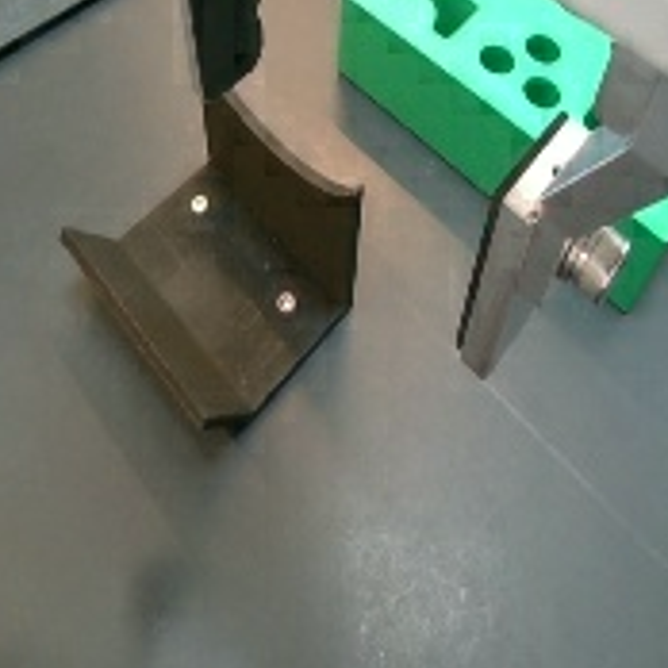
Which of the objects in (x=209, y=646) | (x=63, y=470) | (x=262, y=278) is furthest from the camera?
(x=262, y=278)

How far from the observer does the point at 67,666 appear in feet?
0.86

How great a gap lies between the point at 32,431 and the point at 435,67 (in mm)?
277

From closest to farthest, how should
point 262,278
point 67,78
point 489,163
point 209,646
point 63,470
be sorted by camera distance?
point 209,646, point 63,470, point 262,278, point 489,163, point 67,78

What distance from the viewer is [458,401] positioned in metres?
0.32

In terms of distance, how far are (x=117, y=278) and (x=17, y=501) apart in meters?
0.10

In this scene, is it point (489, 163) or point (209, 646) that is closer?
point (209, 646)

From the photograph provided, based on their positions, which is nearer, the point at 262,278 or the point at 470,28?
the point at 262,278

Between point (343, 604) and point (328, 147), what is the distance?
22.1 centimetres

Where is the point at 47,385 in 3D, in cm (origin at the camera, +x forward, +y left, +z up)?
(31.7, 15.4, -2.1)

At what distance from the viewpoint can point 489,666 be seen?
0.890ft

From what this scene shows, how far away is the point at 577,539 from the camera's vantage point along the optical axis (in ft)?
0.97

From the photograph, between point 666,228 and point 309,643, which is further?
point 666,228

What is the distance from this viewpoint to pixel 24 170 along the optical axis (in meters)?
0.38

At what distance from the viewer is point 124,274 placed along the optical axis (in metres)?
0.32

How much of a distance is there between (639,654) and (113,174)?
13.82 inches

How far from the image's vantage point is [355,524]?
29.5cm

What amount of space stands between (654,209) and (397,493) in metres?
0.18

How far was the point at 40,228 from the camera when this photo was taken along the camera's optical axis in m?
0.36

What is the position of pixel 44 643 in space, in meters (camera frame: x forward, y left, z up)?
(0.265, 0.129, -0.103)

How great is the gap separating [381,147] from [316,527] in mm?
199

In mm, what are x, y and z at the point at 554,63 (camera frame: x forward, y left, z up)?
(364, -135, 124)

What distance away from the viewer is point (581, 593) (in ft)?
0.94
